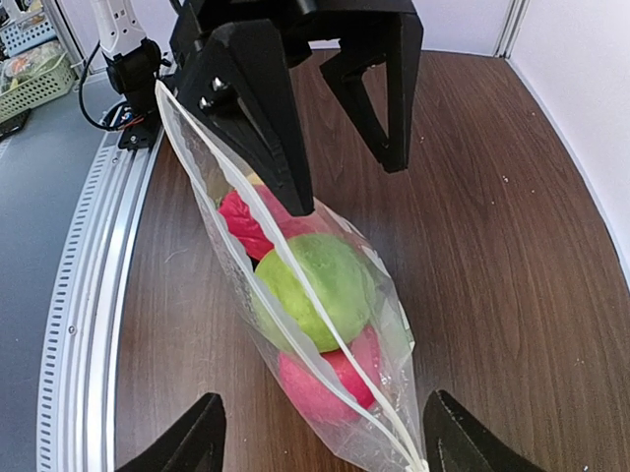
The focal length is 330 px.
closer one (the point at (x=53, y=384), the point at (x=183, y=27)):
The point at (x=183, y=27).
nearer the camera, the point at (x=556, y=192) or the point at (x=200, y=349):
The point at (x=200, y=349).
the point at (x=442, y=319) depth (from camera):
34.3 centimetres.
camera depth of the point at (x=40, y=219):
41.4 centimetres.
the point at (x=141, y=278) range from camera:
36.9 centimetres.
